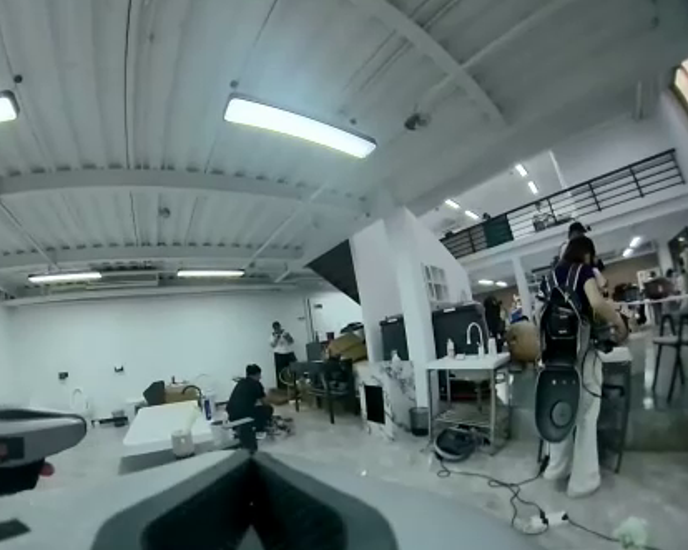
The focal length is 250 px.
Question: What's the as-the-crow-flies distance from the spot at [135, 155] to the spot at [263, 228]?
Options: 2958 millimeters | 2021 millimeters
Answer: 2021 millimeters

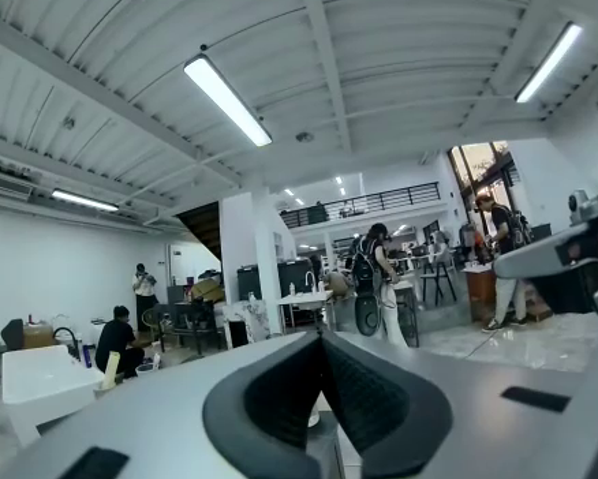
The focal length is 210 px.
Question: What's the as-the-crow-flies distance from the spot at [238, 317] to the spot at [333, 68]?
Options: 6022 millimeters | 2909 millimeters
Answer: 2909 millimeters

